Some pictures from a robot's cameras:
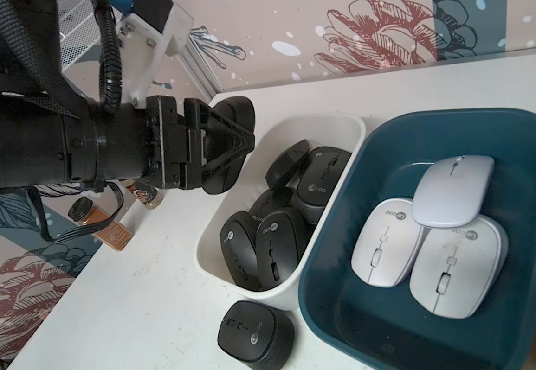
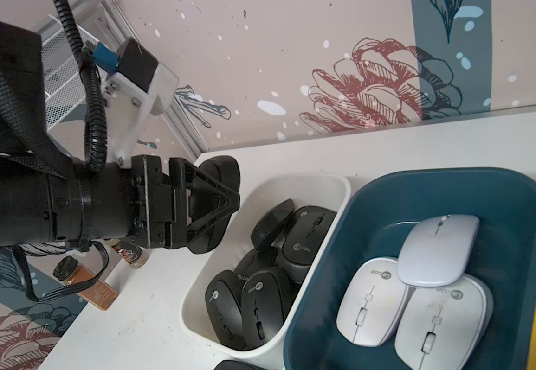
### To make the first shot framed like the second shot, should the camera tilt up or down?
Up

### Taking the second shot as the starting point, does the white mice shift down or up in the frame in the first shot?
Up

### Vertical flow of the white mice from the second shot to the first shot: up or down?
Up

